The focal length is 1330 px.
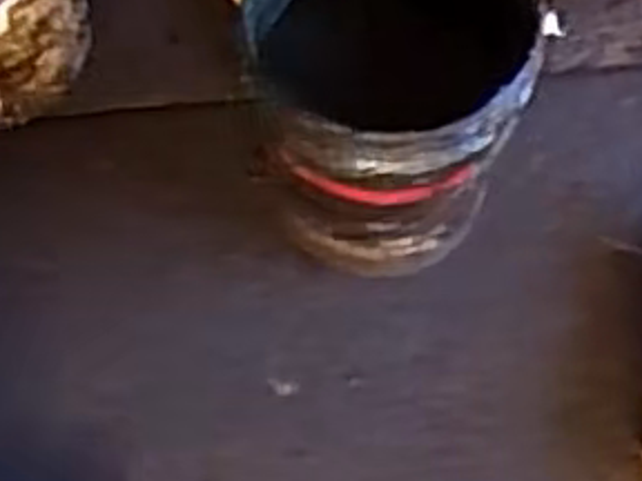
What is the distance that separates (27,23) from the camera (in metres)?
1.612

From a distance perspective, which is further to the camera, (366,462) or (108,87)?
(108,87)

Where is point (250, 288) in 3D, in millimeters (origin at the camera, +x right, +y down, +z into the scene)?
(-90, 61, 1701)

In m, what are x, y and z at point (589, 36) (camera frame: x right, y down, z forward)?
(0.373, -0.284, 1.866)

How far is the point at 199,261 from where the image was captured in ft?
5.641

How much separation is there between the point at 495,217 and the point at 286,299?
29.6 cm

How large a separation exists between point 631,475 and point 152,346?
59.1cm

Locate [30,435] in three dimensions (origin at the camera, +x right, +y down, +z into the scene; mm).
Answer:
(-353, 237, 1616)

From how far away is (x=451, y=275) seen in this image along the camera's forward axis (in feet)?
5.585

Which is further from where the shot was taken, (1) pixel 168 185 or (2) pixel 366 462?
(1) pixel 168 185

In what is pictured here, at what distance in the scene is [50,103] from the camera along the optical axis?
5.907 ft

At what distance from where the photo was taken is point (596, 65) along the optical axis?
1844 millimetres

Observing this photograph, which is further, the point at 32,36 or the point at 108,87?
the point at 108,87

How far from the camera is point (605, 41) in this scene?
6.105 ft

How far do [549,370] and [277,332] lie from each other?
1.088 feet

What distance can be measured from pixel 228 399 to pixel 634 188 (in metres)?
0.591

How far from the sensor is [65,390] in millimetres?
1647

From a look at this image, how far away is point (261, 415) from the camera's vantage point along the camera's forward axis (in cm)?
161.3

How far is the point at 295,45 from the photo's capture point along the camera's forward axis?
170.4 cm

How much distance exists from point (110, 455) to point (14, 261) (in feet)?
1.005

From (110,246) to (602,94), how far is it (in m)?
0.694
